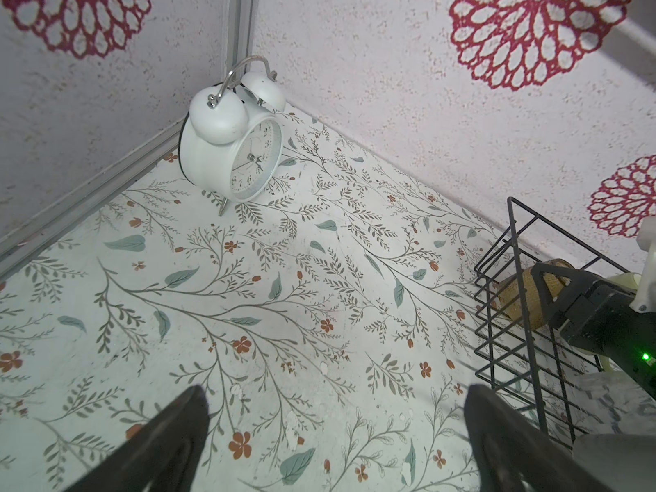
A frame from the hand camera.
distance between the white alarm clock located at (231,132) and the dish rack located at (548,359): 48 centimeters.
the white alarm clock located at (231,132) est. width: 12 centimeters.
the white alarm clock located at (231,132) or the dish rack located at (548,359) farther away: The dish rack.
